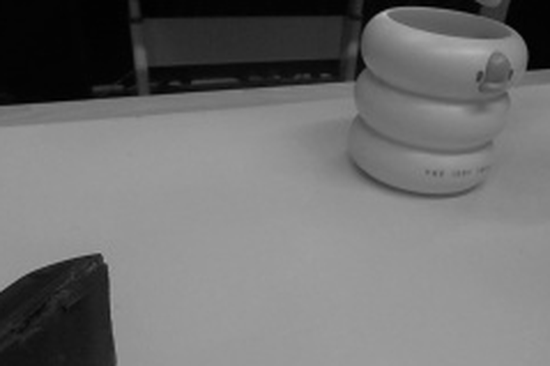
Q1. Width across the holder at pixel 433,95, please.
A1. About 96 mm across.

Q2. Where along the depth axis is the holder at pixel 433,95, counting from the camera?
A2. The holder at pixel 433,95 sits about 291 mm away.

